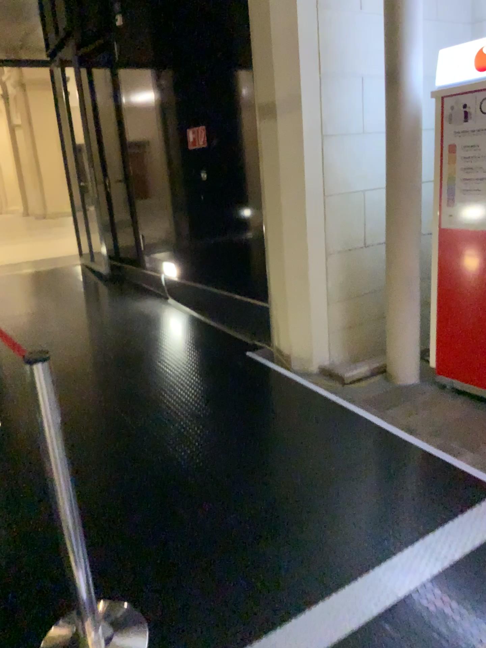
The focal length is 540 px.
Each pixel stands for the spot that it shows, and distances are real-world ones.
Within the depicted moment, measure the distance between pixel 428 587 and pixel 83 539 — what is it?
1225 mm

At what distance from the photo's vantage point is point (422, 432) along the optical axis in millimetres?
2984

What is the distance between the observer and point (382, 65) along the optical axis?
352 cm

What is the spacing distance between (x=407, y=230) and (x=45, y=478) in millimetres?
2459

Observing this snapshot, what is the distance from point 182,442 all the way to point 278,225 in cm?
165

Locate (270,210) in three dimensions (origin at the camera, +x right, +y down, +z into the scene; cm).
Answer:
(20, -73, 371)

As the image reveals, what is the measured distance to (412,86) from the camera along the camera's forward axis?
3.16m

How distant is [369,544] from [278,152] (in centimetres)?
246

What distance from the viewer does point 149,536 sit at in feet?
7.26

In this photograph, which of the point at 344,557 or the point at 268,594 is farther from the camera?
the point at 344,557

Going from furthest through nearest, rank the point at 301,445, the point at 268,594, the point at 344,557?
the point at 301,445, the point at 344,557, the point at 268,594

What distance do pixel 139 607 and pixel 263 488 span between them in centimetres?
79

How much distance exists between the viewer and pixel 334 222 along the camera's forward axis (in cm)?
381

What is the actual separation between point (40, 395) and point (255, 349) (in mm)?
2835

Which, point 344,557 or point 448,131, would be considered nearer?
point 344,557

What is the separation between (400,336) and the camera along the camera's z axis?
11.6ft

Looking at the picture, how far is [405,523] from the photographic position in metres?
2.21

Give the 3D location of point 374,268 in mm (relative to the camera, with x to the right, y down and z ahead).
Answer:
(1010, -369, 4117)

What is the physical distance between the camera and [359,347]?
13.6ft

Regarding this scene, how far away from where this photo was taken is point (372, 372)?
392 centimetres

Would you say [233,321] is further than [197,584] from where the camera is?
Yes

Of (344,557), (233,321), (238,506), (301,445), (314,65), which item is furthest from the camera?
(233,321)

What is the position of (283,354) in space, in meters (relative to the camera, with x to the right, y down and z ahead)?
(0.31, 0.28, 4.04)
